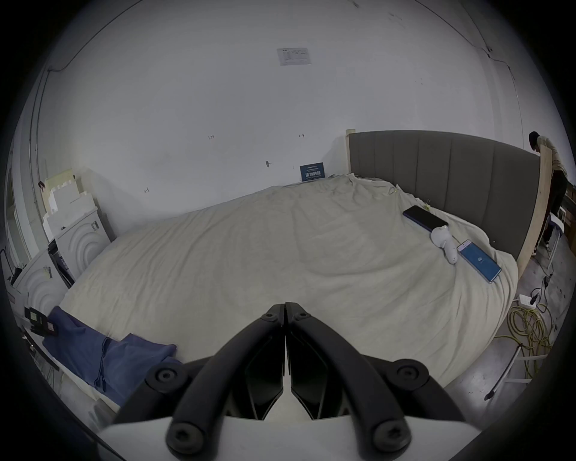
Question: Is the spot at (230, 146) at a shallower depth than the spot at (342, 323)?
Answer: No

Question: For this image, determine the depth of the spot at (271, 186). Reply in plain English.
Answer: Approximately 119.1 cm.

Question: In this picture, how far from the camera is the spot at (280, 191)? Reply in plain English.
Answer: Roughly 100.6 cm from the viewpoint.

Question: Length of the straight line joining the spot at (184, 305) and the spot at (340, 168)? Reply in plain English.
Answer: The distance is about 127.5 cm.

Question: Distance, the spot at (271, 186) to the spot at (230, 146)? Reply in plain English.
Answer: The distance is about 40.4 cm.

